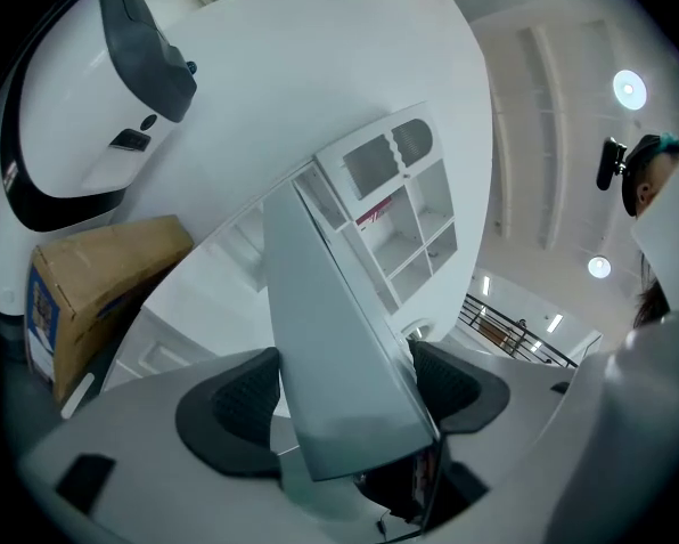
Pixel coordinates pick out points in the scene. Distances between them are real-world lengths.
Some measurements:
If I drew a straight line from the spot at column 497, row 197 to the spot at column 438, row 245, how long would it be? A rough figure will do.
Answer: 174 in
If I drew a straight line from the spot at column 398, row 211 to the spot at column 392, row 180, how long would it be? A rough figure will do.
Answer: 11 in
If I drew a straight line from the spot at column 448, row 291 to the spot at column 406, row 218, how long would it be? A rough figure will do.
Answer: 55 in
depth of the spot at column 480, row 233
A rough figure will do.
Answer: 66 in
